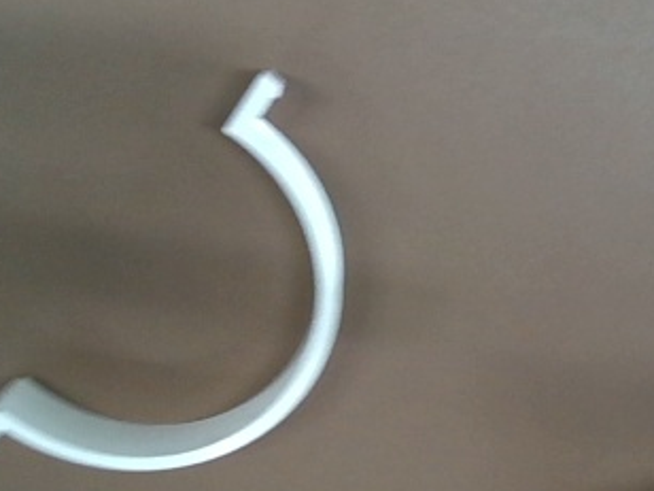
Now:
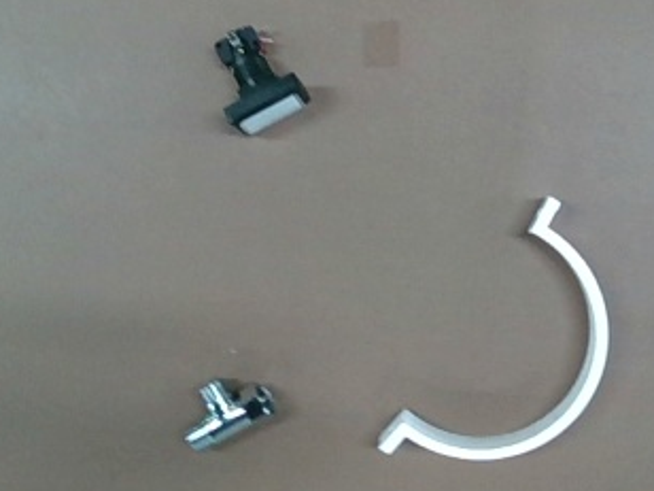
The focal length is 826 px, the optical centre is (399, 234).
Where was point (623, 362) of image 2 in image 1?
[367, 333]
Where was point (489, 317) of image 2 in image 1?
[163, 250]
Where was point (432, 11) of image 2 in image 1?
out of view
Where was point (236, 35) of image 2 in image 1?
out of view
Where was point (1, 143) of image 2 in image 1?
out of view
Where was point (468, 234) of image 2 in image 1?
[133, 115]
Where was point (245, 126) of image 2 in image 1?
out of view
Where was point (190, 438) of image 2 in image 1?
out of view
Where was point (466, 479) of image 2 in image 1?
[117, 477]
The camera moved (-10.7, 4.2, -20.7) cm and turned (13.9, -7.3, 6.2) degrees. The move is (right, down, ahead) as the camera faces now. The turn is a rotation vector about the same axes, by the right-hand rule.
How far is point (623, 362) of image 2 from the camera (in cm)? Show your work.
Same point in image 1: (367, 333)
Lens distortion: small
Without the rotation = (367, 333) rotated by (-13.9, 7.3, -6.2) degrees = (497, 545)
Disparity in y = 545 − 362 = 183 px
Pixels from centre = 545 − 234 = 311 px
Depth = (focal length × move down − pixels from centre × move ahead) ÷ disparity = (826 × 4.2 − 311 × (-20.7)) ÷ 183 = (3469.2 − (-6437.7)) ÷ 183 = 9906.9 ÷ 183 = 54.1 cm
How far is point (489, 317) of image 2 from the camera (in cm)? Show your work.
Same point in image 1: (163, 250)
Lens distortion: small
Without the rotation = (163, 250) rotated by (-13.9, 7.3, -6.2) degrees = (281, 472)
Disparity in x = 281 − 489 = -208 px
Pixels from centre = 281 − 399 = -118 px
Depth = (focal length × move right − pixels from centre × move ahead) ÷ disparity = (826 × (-10.7) − (-118) × (-20.7)) ÷ (-208) = (-8838.2 − 2442.6) ÷ (-208) = -11280.8 ÷ (-208) = 54.2 cm
